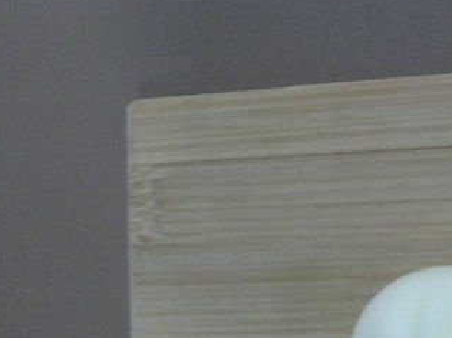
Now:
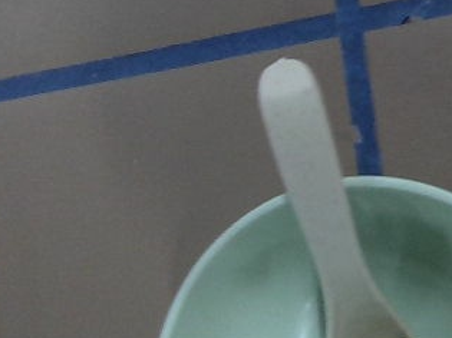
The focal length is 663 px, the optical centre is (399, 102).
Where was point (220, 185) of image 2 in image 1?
out of view
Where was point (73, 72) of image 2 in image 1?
out of view
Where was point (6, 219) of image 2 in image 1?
out of view
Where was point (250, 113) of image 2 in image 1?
out of view
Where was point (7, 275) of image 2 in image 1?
out of view
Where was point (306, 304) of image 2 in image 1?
out of view
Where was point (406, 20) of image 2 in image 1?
out of view
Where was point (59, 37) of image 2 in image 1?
out of view
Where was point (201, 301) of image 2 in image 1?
out of view
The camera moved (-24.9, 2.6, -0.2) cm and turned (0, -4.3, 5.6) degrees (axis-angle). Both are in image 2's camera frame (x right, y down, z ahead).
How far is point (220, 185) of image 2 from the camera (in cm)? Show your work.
Same point in image 1: out of view, so can't triangulate
Depth ≈ 26.5 cm
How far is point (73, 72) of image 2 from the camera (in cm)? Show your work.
Same point in image 1: out of view, so can't triangulate
Depth ≈ 28.2 cm
